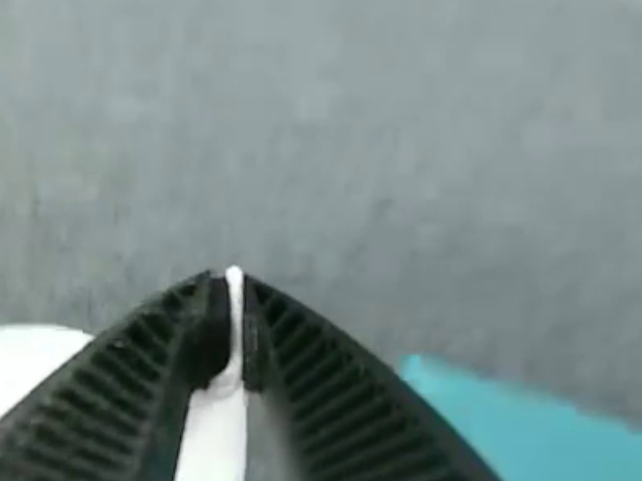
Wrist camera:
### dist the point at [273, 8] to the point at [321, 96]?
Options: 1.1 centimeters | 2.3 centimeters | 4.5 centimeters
4.5 centimeters

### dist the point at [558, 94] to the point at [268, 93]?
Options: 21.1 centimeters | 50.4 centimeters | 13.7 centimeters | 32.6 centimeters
13.7 centimeters

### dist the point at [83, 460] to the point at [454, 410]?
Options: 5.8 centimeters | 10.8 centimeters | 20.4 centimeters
20.4 centimeters

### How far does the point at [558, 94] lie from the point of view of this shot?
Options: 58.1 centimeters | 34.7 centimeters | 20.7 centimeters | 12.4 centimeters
34.7 centimeters

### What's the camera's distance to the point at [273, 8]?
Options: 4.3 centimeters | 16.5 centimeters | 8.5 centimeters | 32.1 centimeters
32.1 centimeters

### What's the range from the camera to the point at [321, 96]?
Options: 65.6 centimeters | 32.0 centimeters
32.0 centimeters

